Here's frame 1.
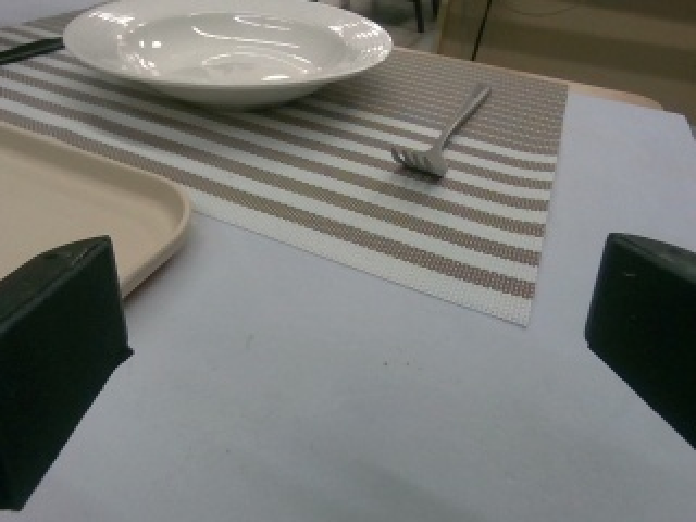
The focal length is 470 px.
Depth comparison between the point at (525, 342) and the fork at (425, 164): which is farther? the fork at (425, 164)
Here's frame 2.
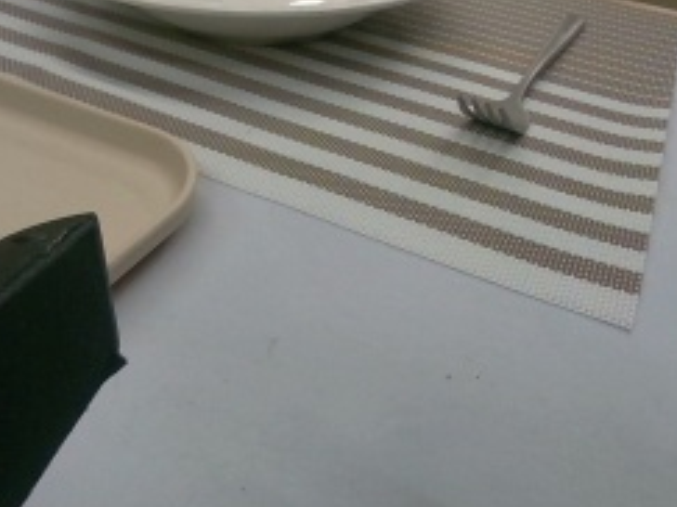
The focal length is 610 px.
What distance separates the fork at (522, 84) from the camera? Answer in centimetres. 27.6 cm
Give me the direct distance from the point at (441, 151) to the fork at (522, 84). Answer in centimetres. 7.1 cm
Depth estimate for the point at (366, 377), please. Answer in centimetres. 15.6 cm
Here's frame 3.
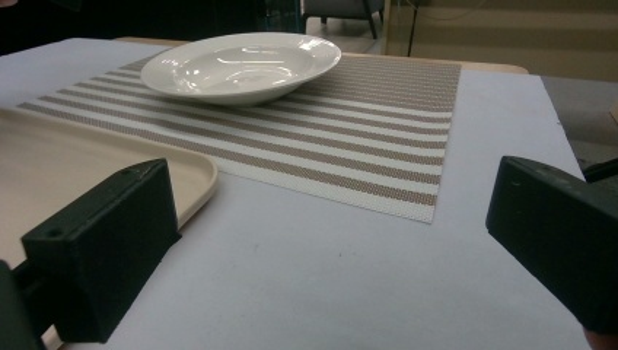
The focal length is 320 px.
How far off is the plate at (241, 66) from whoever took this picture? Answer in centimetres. 40.2 cm
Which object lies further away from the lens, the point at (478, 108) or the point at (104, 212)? the point at (478, 108)
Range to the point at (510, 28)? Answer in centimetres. 130.1 cm
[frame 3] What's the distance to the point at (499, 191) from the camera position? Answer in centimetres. 8.0 cm
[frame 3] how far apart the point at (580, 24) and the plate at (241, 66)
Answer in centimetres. 149.5 cm
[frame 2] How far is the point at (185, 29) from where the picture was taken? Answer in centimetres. 30.8 cm
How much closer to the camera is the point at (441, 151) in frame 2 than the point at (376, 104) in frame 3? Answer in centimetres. 8.2 cm
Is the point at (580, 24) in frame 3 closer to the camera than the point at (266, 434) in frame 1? no
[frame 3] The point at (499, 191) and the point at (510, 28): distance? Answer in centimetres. 157.6 cm
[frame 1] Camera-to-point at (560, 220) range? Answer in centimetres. 23.9 cm
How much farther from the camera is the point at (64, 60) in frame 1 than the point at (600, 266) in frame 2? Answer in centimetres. 15.1 cm
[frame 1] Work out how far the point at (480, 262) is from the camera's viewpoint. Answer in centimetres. 20.7 cm
